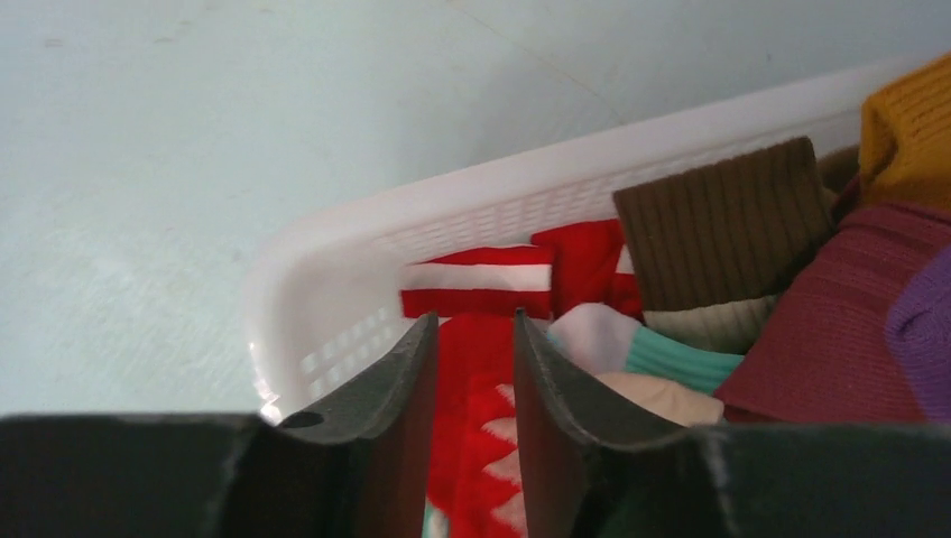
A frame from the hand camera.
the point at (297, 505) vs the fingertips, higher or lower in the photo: lower
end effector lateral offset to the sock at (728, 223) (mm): 99 right
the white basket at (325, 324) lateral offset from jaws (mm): 58 left
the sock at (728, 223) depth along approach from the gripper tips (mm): 52
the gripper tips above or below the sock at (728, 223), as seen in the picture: below
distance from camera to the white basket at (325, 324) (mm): 186
